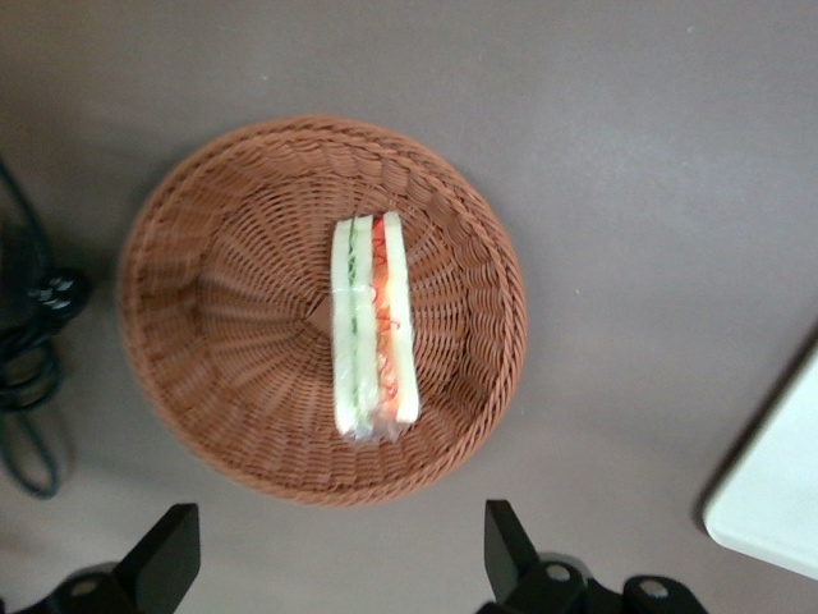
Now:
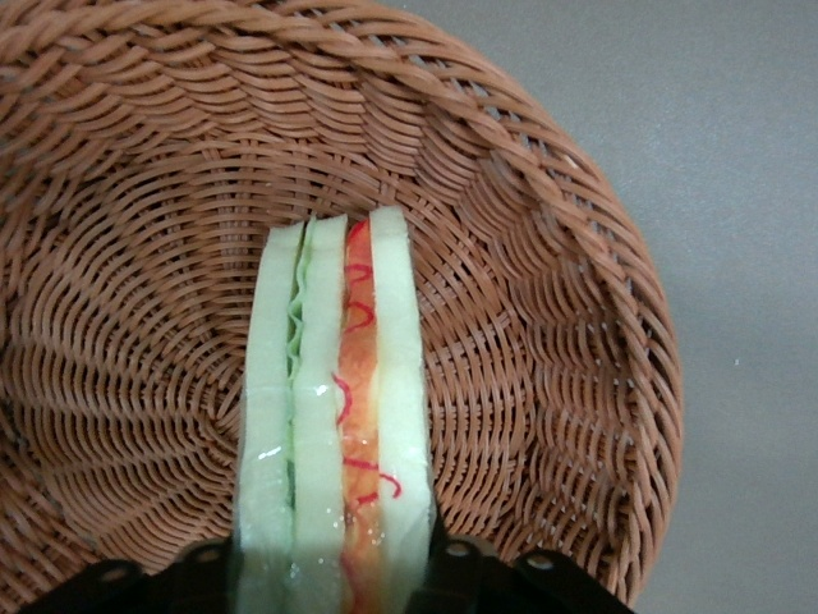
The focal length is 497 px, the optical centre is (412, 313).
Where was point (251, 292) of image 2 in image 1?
[326, 251]
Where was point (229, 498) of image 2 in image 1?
[308, 361]
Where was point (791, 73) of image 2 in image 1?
[594, 145]
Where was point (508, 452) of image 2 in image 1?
[454, 337]
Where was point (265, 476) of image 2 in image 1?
[342, 322]
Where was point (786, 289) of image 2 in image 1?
[601, 254]
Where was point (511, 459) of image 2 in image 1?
[456, 342]
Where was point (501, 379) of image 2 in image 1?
[450, 298]
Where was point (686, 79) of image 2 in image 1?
[542, 147]
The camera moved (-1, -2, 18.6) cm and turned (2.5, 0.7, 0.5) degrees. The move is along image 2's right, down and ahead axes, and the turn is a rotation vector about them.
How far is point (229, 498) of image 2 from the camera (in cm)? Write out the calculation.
Same point in image 1: (308, 361)
Lens distortion: small
Corrected for the turn = (308, 361) rotated by (-2.5, -0.7, -0.5) degrees = (302, 384)
Shift in y = 384 - 498 = -114 px
Pixels from centre = 384 - 313 = 71 px
Depth = (focal length · move down - pixels from centre · move ahead) / shift = (497 · (-2) - 71 · 18.6) / (-114) = (-994 - 1320.6) / (-114) = -2314.6 / (-114) = 20.3 cm
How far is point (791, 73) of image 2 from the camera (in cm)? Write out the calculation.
Same point in image 1: (594, 145)
Lens distortion: small
Corrected for the turn = (594, 145) rotated by (-2.5, -0.7, -0.5) degrees = (583, 168)
Shift in x = 583 - 791 = -208 px
Pixels from centre = 583 - 412 = 171 px
Depth = (focal length · move right - pixels from centre · move ahead) / shift = (497 · (-1) - 171 · 18.6) / (-208) = (-497 - 3180.6) / (-208) = -3677.6 / (-208) = 17.7 cm
